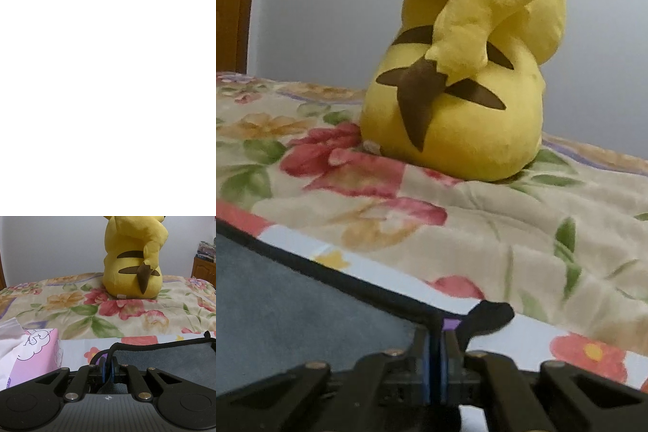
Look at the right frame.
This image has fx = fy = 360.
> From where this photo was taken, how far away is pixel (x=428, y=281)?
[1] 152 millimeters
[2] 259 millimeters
[2] 259 millimeters
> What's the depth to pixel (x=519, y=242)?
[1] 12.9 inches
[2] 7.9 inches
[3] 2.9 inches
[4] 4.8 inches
[1] 12.9 inches
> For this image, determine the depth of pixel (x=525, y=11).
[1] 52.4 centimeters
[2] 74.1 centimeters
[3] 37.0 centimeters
[3] 37.0 centimeters
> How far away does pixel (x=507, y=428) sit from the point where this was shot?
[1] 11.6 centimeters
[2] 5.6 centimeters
[2] 5.6 centimeters
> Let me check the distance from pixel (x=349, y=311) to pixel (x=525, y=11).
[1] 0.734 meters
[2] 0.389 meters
[2] 0.389 meters
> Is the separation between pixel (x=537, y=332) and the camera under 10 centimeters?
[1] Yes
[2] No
[2] No
